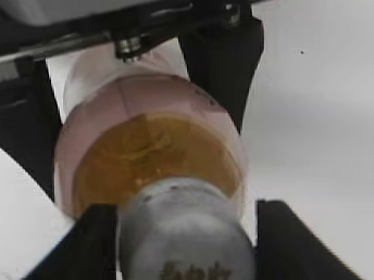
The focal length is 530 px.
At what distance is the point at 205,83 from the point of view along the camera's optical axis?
193mm

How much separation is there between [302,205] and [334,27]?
0.117 m

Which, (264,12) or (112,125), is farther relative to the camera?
(264,12)

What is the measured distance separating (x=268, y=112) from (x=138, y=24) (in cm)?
18.5

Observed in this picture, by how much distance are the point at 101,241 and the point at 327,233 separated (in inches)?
11.28

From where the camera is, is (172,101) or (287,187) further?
(287,187)

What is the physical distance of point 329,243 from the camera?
36.3cm

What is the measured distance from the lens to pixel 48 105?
0.607 feet

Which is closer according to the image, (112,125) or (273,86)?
(112,125)

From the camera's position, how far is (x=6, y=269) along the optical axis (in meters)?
0.329

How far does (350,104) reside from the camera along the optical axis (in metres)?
0.345

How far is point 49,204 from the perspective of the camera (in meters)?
0.325

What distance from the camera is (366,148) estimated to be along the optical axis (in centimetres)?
35.3

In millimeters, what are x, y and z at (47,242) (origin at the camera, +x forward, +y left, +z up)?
(330, 86, -63)

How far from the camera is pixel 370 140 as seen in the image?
1.155ft

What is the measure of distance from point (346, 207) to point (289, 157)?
2.16 inches

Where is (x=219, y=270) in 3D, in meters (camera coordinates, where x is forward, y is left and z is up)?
(0.111, -0.007, -0.027)

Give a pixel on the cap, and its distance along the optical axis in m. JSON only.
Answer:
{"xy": [187, 259], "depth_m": 0.110}
